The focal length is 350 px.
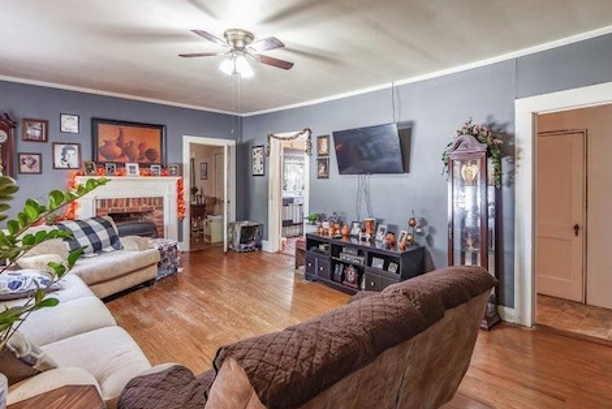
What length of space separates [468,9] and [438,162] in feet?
5.95

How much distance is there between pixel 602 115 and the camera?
3413 mm

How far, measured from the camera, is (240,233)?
21.6ft

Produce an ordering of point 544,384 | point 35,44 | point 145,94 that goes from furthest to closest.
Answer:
point 145,94, point 35,44, point 544,384

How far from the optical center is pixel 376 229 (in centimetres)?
456

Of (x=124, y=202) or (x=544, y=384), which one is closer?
(x=544, y=384)

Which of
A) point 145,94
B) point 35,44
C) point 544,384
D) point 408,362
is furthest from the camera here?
point 145,94

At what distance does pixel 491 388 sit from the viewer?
228 cm

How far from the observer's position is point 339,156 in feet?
16.2

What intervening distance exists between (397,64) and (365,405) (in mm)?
3327

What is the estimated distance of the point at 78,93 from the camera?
17.8 feet

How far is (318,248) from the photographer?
4.81 m

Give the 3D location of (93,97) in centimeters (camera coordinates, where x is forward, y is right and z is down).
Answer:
(555, -314, -162)

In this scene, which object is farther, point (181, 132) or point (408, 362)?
point (181, 132)

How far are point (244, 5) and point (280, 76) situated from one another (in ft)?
5.87

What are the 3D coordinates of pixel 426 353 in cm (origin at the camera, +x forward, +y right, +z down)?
(149, 52, 63)

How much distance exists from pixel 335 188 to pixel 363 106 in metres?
1.27

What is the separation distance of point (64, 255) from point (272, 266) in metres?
2.57

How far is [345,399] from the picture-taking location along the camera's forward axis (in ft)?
3.67

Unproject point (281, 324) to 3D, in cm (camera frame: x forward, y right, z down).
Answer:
(342, -20, 113)

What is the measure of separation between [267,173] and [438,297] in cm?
537

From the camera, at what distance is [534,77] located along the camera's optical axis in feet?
9.91

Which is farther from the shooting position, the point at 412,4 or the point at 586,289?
the point at 586,289
